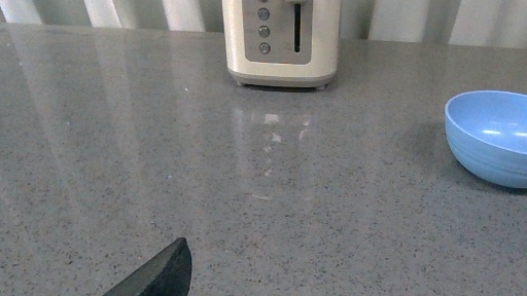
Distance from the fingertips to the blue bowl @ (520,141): 387mm.
